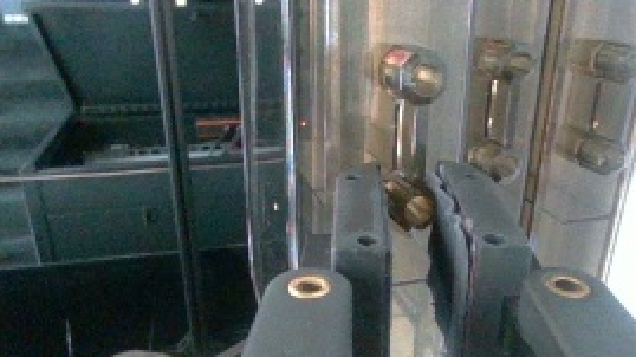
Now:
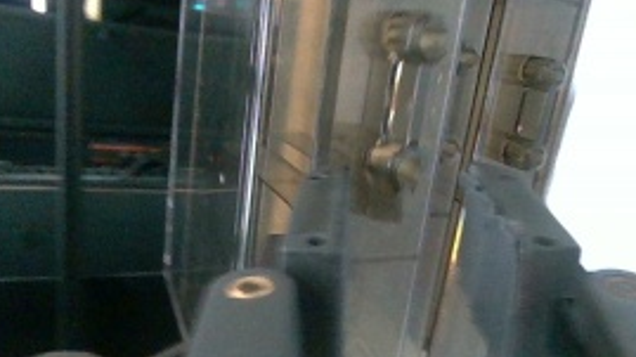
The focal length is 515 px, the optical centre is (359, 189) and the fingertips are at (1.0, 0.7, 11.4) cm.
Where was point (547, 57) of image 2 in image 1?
[623, 43]
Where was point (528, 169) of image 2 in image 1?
[608, 172]
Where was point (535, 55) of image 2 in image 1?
[609, 40]
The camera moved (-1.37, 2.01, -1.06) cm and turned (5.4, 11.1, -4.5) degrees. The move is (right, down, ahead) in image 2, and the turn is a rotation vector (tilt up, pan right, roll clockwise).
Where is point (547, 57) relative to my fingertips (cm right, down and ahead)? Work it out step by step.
Same point in image 1: (623, 43)
Lens distortion: small
With the camera's turn undone = (623, 43) rotated by (-5.4, -11.1, 4.5) degrees = (511, 118)
Shift in y = 118 - 57 = 61 px
Pixels from centre = 118 - 189 = -71 px
Depth = (focal length × move down - pixels from centre × move ahead) / shift = (515 × 2.01 - (-71) × (-1.06)) / 61 = (1035.15 - 75.26) / 61 = 959.89 / 61 = 15.7 cm
Right of the camera = (x - centre x) × depth / focal length = (547 - 359) × 15.7 / 515 = 5.7 cm
Down from the camera = (y - centre y) × depth / focal length = (57 - 189) × 15.7 / 515 = -4.0 cm
From the fingertips = (right, down, depth) - fingertips = (5.7, -4.0, 15.7) - (1.0, 0.7, 11.4) = (4.7, -4.7, 4.3) cm
Between the fingers? no
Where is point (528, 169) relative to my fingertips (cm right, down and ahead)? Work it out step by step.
Same point in image 1: (608, 172)
Lens distortion: small
With the camera's turn undone = (608, 172) rotated by (-5.4, -11.1, 4.5) degrees = (493, 235)
Shift in y = 235 - 169 = 66 px
Pixels from centre = 235 - 189 = 46 px
Depth = (focal length × move down - pixels from centre × move ahead) / shift = (515 × 2.01 - 46 × (-1.06)) / 66 = (1035.15 - (-48.76)) / 66 = 1083.91 / 66 = 16.4 cm
Right of the camera = (x - centre x) × depth / focal length = (528 - 359) × 16.4 / 515 = 5.4 cm
Down from the camera = (y - centre y) × depth / focal length = (169 - 189) × 16.4 / 515 = -0.6 cm
From the fingertips = (right, down, depth) - fingertips = (5.4, -0.6, 16.4) - (1.0, 0.7, 11.4) = (4.4, -1.3, 5.0) cm
Between the fingers? no
